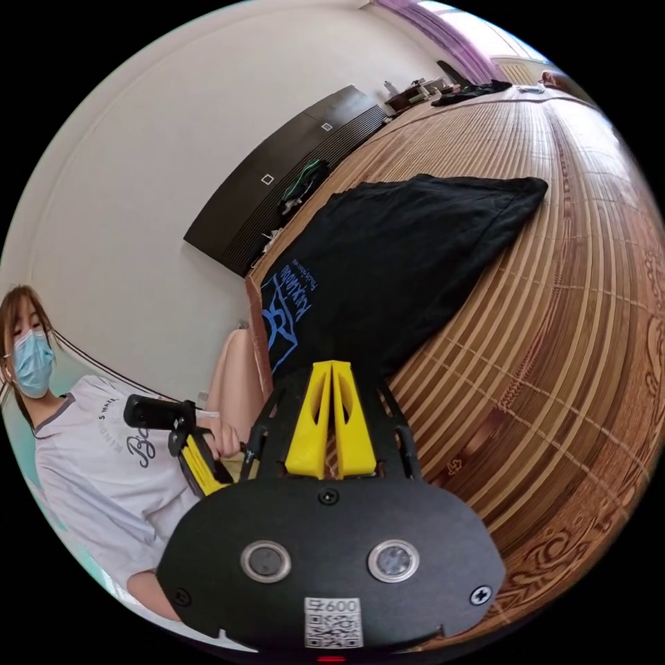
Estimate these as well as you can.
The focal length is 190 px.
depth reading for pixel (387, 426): 7 centimeters.
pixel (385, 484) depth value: 5 centimeters.
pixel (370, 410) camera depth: 8 centimeters.
